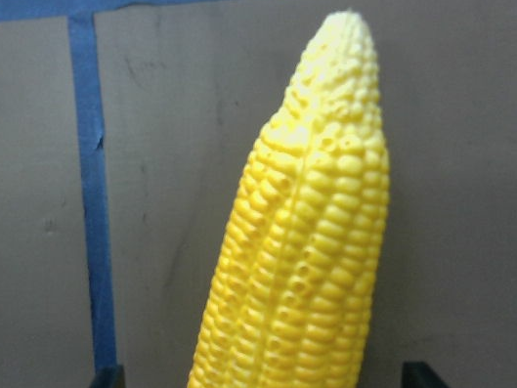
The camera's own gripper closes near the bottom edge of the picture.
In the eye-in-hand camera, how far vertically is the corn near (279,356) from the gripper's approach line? 1.0 in up
